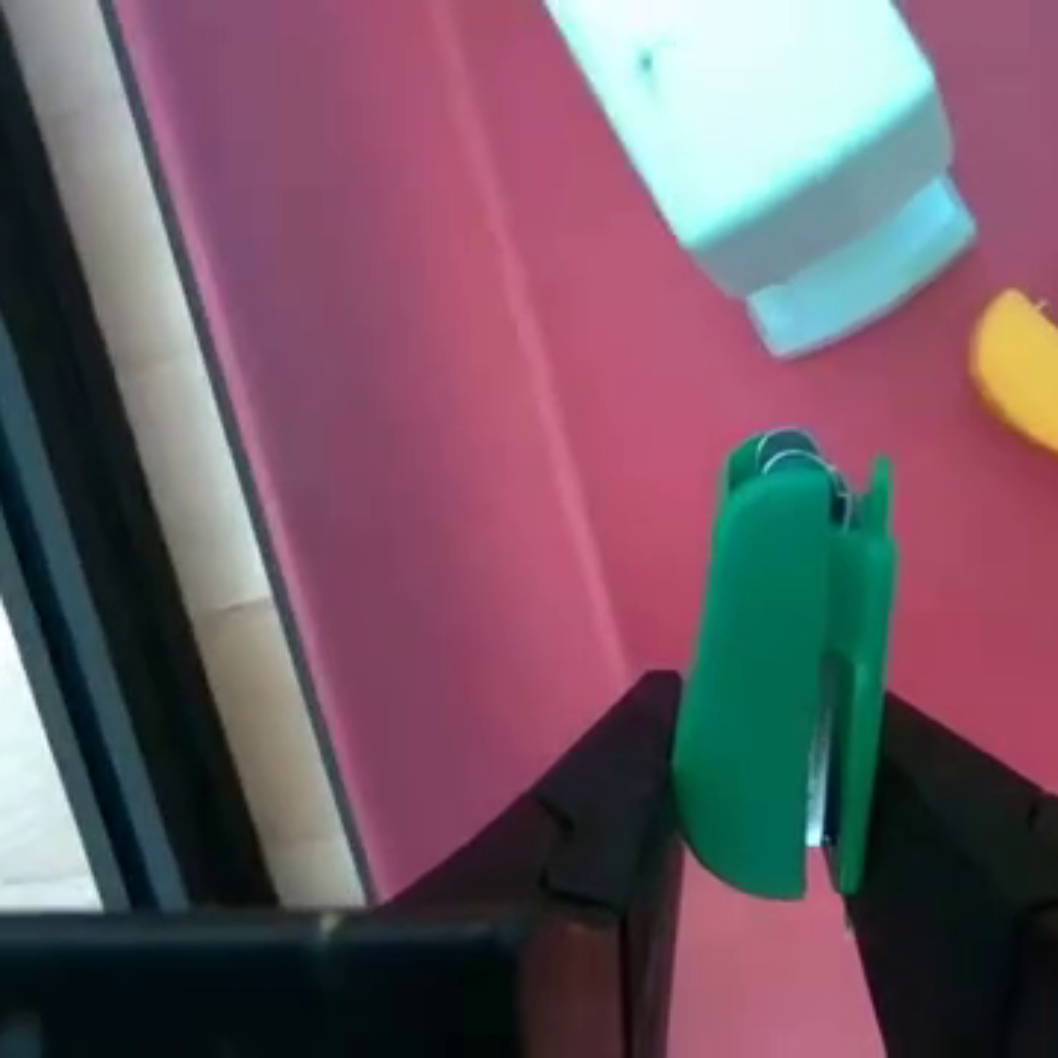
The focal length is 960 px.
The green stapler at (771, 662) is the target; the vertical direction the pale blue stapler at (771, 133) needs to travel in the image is down.
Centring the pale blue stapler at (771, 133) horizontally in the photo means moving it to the left.
